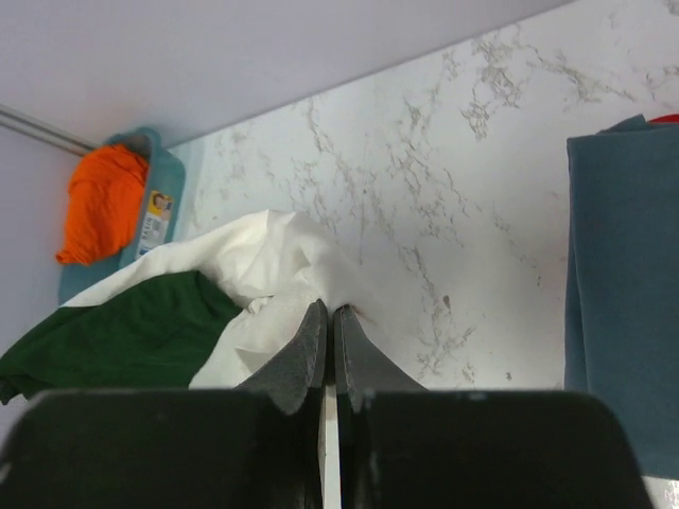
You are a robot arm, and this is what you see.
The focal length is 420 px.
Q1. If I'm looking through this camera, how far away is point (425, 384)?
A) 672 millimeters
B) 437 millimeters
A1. B

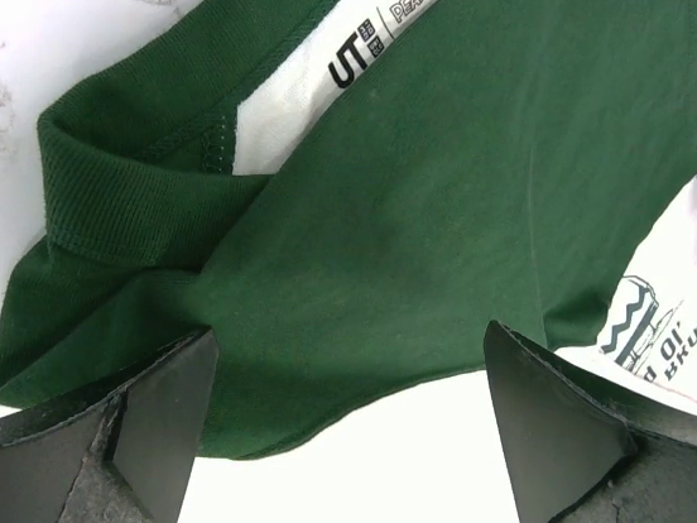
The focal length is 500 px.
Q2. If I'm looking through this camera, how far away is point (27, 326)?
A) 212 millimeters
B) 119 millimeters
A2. B

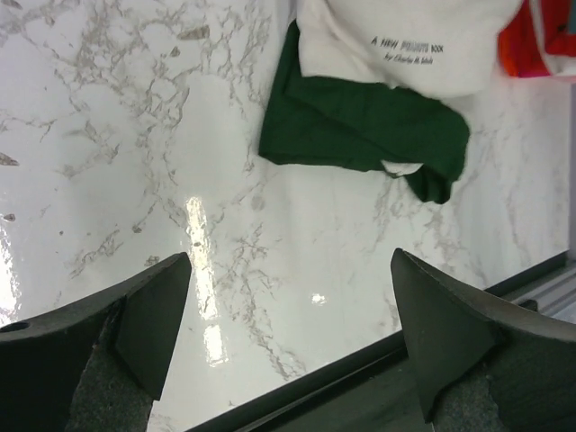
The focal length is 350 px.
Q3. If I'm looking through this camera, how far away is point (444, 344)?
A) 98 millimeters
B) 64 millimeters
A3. A

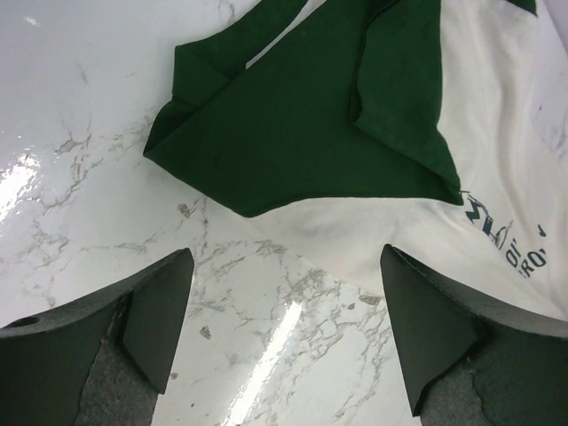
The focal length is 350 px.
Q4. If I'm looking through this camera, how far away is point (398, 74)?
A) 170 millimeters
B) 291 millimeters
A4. B

